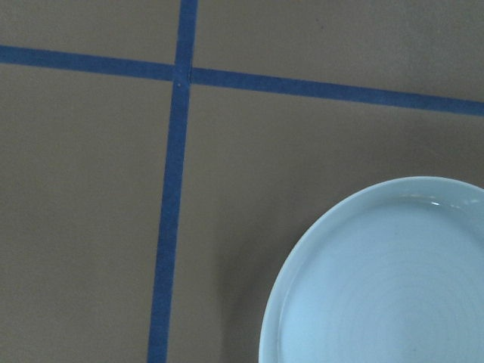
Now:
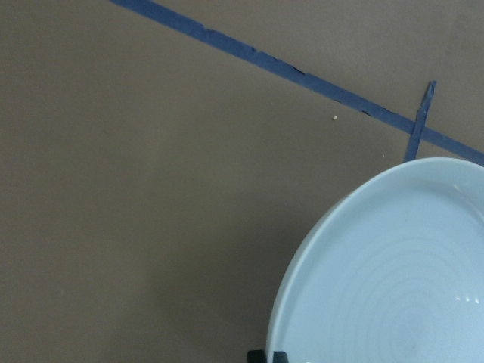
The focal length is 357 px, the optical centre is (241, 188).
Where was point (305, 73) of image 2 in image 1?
out of view
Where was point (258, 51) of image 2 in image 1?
out of view
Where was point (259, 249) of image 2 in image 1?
out of view
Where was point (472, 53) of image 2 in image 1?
out of view
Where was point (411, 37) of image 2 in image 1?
out of view
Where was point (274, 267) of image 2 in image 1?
out of view
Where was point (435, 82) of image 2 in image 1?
out of view
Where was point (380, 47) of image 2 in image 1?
out of view
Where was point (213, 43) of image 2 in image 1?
out of view
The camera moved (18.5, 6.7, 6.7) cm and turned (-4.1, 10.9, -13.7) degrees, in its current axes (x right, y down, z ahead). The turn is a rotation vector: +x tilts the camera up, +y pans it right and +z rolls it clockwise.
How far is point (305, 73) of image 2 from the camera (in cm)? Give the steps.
In image 1: out of view, so can't triangulate
Depth ≈ 22.6 cm
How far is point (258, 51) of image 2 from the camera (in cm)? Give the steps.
In image 1: out of view, so can't triangulate
Depth ≈ 21.5 cm
